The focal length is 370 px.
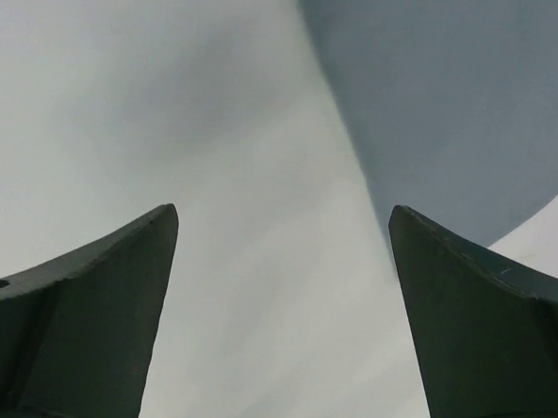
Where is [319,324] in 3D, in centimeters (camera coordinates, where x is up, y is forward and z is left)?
(-9.7, 31.2, -3.3)

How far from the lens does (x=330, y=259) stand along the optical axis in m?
0.302

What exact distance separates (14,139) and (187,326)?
0.527ft

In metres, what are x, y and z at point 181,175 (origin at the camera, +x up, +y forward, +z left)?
(0.022, 0.245, 0.064)

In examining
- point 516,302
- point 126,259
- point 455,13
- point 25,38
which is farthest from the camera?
point 455,13

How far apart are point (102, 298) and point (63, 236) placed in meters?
0.164

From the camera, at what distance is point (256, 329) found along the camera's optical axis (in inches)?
11.48

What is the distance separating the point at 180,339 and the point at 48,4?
223 mm

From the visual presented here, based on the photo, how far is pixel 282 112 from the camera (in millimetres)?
261

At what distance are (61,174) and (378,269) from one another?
24.8cm

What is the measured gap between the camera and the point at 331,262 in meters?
0.302

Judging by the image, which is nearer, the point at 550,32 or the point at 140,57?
the point at 140,57

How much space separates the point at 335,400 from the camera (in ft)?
1.112

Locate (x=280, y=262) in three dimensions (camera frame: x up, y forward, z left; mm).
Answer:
(-40, 286, -1)

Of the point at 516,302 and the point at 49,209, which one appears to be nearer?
the point at 516,302

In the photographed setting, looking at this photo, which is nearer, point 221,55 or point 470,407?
point 470,407

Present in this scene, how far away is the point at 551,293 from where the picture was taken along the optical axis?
7.1cm

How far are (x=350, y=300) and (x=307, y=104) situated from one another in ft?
0.549

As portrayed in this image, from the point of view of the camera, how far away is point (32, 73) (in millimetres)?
203

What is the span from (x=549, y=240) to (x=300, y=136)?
1.106 ft

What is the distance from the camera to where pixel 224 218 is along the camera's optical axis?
26.2 centimetres

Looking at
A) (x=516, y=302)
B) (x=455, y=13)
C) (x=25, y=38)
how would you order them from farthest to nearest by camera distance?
(x=455, y=13), (x=25, y=38), (x=516, y=302)

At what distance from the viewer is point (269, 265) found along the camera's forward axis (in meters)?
0.283
